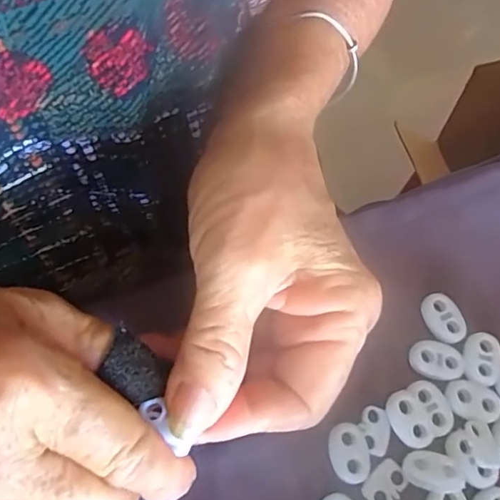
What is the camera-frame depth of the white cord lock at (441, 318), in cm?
23.0
